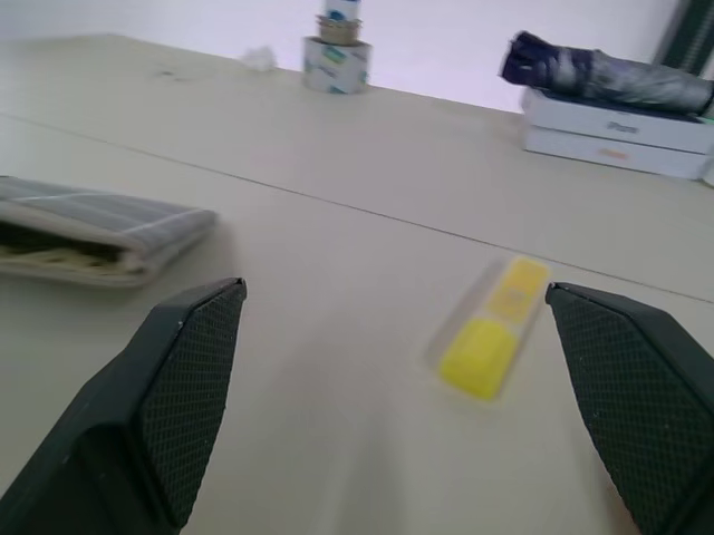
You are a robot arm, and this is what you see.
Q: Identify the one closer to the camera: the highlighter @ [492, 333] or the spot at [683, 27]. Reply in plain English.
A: The highlighter @ [492, 333], by the look of it.
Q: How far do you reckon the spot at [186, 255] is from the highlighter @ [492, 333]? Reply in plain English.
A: 6.4 inches
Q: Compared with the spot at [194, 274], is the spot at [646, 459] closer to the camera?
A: Yes
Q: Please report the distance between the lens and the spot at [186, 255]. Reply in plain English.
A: The spot at [186, 255] sits about 9.5 inches away.
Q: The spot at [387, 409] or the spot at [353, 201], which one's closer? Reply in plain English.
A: The spot at [387, 409] is closer to the camera.
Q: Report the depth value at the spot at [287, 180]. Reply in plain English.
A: 13.8 inches from the camera.
